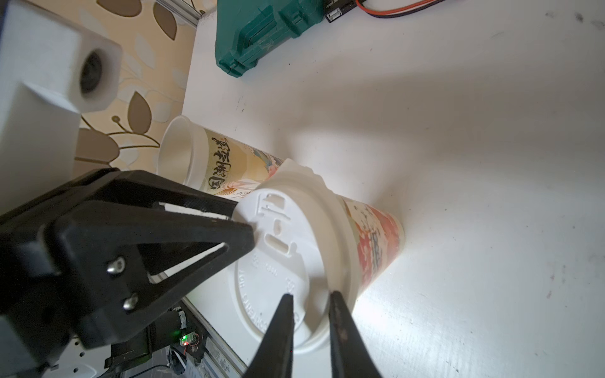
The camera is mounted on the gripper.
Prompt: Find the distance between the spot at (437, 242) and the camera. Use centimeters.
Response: about 22.3 cm

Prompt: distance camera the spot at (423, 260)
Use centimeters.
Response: about 22.9 cm

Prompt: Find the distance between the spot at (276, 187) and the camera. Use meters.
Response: about 0.118 m

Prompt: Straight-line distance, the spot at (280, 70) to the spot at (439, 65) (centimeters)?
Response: about 26.5 cm

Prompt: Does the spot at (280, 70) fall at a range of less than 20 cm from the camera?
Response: no

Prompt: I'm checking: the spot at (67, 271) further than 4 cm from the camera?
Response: yes

